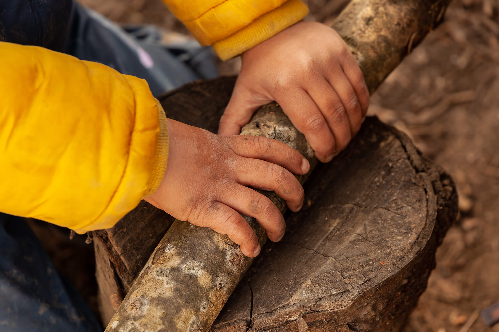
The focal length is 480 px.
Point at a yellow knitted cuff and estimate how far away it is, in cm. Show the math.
Position in the image: (159, 155)
Endpoints: (150, 195), (159, 102)
Span in pixels = √((159 - 150)² + (195 - 102)²) = 93 px
Real span ≈ 6.8 cm
Depth = focal length × real span / span in pixels = 480 × 6.8 / 93 = 35.1 cm
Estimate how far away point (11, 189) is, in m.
0.312
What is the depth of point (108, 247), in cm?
40.7
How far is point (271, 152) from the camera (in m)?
0.395
